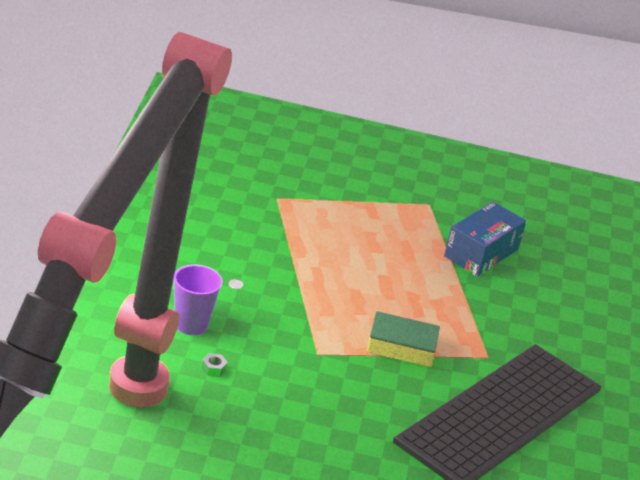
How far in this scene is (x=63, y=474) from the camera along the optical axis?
7.610 ft

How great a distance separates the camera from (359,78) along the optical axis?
520.4 centimetres

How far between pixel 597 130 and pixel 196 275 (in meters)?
2.79

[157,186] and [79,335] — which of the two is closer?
[157,186]

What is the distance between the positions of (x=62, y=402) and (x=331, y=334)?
456 mm

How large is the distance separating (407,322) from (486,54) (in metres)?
2.92

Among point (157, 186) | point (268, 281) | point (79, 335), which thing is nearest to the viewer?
point (157, 186)

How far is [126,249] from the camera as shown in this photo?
276.5 centimetres

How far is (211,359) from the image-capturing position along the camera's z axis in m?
2.55

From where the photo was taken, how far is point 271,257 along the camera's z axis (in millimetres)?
2812

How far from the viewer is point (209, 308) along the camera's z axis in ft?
8.48

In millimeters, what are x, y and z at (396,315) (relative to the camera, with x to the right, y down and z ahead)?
(120, 118, 2677)

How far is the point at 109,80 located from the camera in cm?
495.2

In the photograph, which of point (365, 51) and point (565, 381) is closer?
point (565, 381)

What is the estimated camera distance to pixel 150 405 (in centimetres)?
245.5

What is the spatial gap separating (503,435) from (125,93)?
2628 mm

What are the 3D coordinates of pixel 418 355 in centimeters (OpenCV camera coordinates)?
(15.2, 17.8, 262.9)
